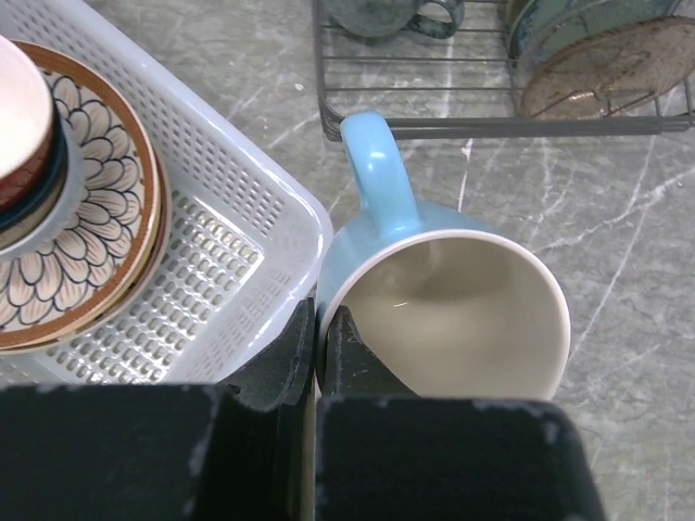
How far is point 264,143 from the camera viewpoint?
38.9 centimetres

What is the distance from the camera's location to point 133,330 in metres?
0.354

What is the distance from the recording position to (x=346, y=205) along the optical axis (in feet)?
1.312

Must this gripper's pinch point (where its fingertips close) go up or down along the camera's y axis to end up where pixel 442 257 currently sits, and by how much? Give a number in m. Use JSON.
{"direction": "up", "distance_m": 0.020}

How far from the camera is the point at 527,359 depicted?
0.150 m

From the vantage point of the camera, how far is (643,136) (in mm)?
471

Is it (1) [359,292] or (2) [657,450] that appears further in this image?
(2) [657,450]

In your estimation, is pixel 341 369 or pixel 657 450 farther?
pixel 657 450

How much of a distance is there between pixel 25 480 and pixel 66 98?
0.343m

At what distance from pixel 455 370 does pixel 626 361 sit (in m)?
0.377

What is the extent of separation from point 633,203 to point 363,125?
0.463 meters

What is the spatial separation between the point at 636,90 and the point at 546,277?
393mm

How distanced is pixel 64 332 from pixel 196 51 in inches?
10.44

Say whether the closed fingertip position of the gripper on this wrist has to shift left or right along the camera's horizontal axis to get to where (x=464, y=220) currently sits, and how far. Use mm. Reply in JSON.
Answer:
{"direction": "right", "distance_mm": 41}

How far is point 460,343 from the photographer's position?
0.177m

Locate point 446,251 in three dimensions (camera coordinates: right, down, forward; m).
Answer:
(0.042, -0.005, 0.178)

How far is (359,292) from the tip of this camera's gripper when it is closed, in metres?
0.039

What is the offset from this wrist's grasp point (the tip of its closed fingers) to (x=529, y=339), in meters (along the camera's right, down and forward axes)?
(0.071, 0.009, 0.001)

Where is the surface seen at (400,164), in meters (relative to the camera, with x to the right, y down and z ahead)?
(0.015, -0.028, 0.120)

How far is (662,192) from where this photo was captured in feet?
1.544

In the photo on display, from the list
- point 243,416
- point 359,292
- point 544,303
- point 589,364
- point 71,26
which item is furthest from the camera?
point 589,364

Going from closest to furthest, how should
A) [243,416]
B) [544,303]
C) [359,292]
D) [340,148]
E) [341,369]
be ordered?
[243,416], [341,369], [544,303], [359,292], [340,148]

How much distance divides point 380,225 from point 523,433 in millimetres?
97

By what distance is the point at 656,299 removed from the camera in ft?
1.507

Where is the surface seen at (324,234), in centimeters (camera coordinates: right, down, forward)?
(-1.5, -1.9, 28.5)

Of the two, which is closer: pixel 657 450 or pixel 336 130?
pixel 336 130

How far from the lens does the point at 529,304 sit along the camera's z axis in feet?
0.482
